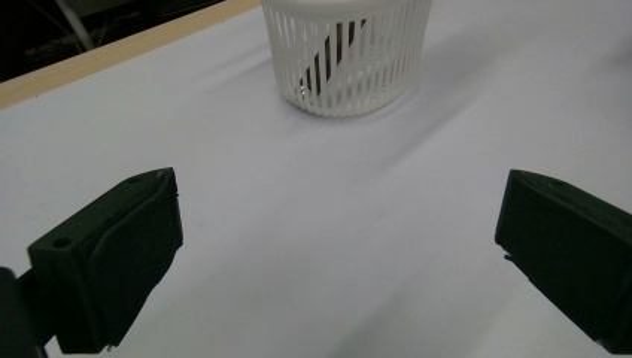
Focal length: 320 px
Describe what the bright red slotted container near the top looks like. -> The slotted container near the top is white, not red, and has narrow vertical openings around its side.
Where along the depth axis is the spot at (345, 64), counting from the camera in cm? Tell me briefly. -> The range from the camera to the spot at (345, 64) is 21.4 cm.
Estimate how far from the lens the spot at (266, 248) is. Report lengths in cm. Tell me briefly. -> Along the camera's viewing axis, the spot at (266, 248) is 18.7 cm out.
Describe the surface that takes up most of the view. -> It is a plain, smooth white surface with soft shadows on it.
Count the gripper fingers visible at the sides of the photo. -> Two gripper fingers.
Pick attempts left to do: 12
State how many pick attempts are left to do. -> There are 12 pick attempts left to do.
